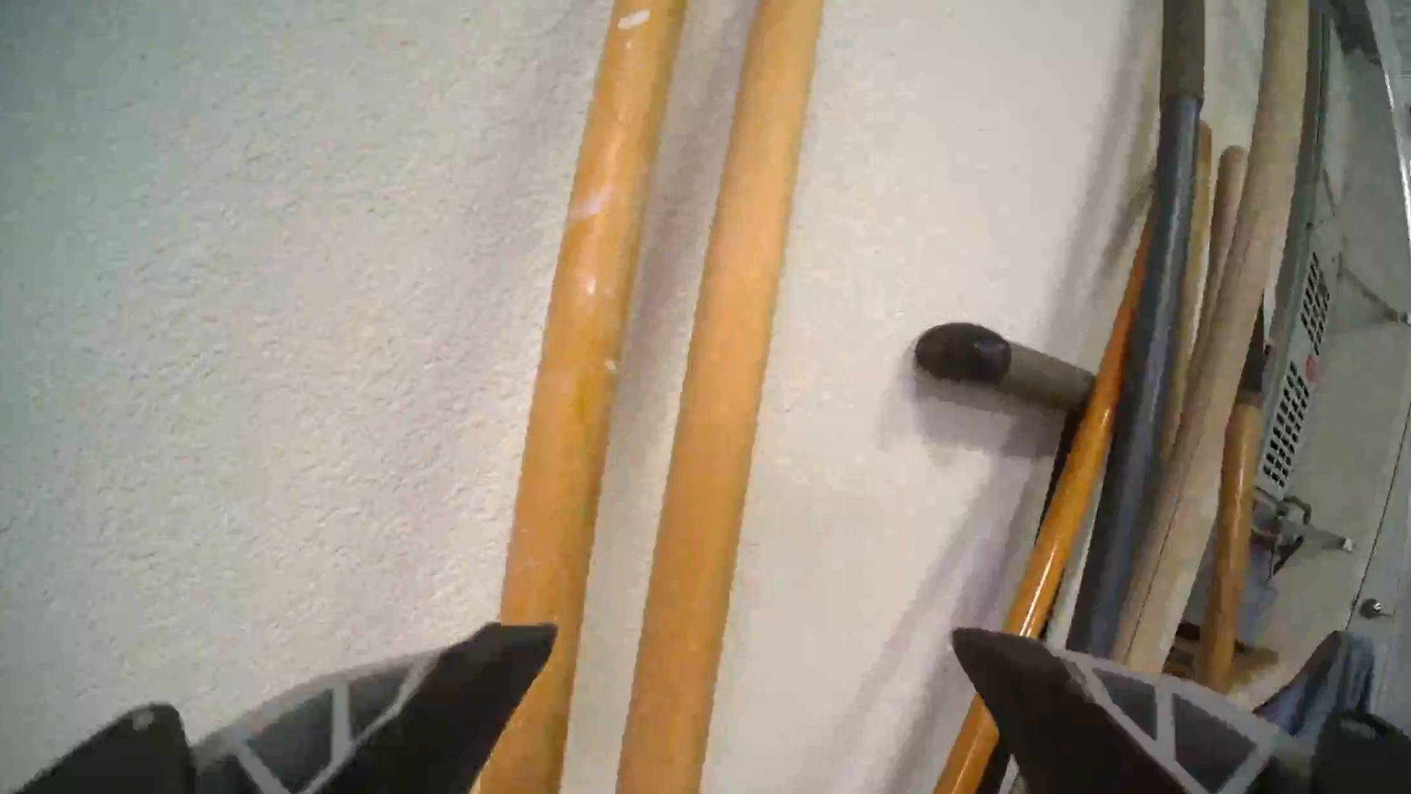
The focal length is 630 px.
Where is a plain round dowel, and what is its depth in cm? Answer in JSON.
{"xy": [688, 597], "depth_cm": 22.0}
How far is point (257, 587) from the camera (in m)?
0.21
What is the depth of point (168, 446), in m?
0.18
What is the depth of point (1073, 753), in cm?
8.0
